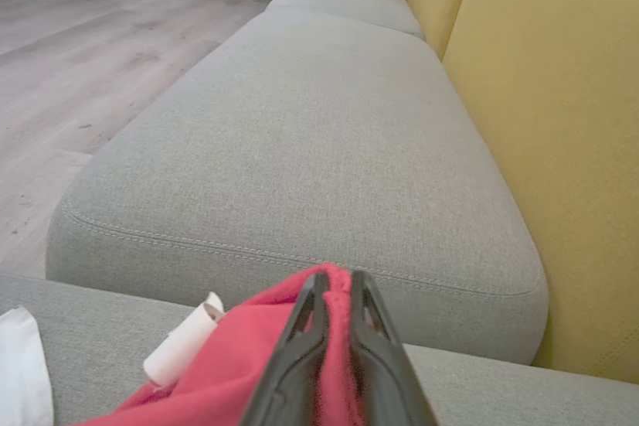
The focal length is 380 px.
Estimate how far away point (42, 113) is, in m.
1.117
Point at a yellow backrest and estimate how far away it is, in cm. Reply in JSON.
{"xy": [637, 56], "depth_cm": 39.8}
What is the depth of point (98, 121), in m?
1.133
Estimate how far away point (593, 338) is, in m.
0.401
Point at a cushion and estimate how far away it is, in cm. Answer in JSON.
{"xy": [304, 160], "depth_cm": 45.3}
